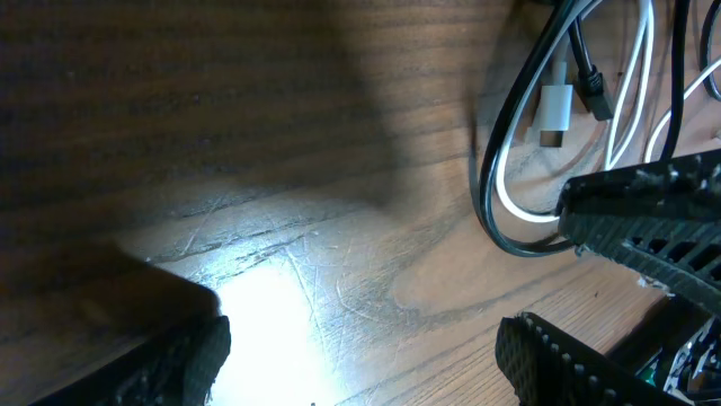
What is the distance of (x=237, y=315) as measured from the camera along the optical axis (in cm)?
10.0

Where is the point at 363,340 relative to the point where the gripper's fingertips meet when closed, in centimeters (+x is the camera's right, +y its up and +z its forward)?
(0.1, -1.5, 3.5)

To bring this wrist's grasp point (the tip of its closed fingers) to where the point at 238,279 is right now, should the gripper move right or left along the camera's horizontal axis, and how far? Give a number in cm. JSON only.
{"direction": "left", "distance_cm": 3.2}

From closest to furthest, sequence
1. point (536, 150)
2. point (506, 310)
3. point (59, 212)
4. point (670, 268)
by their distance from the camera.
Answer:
1. point (59, 212)
2. point (670, 268)
3. point (536, 150)
4. point (506, 310)

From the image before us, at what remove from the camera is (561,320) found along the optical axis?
0.713 ft

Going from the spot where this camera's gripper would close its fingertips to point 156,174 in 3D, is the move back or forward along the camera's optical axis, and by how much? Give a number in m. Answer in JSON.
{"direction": "back", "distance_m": 0.017}

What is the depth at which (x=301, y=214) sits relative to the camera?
100mm

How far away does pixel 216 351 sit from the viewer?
9.8cm

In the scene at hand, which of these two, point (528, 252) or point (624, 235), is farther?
point (528, 252)

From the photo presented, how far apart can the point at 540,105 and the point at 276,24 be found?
0.104 meters

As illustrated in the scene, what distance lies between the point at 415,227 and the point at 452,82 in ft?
0.158

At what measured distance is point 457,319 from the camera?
0.518 ft

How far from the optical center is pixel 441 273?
0.141 metres

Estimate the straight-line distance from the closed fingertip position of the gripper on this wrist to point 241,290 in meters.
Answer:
0.034

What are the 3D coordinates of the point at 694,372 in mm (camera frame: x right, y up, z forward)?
(278, -142, 304)

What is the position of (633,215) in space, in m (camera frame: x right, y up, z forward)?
(0.063, -0.003, 0.084)

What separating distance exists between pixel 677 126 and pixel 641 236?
0.142 meters

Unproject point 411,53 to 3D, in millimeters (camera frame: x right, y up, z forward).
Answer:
(14, 42, 103)

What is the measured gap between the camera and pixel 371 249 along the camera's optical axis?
0.118 m

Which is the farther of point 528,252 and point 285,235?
point 528,252

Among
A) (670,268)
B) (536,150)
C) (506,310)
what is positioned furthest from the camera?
(506,310)

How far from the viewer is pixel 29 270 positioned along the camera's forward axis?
2.83 inches

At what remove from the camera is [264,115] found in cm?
8.6

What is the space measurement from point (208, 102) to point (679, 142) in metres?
0.277

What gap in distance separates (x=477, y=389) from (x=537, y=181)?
11.2 centimetres

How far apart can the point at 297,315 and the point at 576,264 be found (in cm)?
16.8

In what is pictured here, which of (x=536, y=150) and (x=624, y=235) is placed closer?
(x=624, y=235)
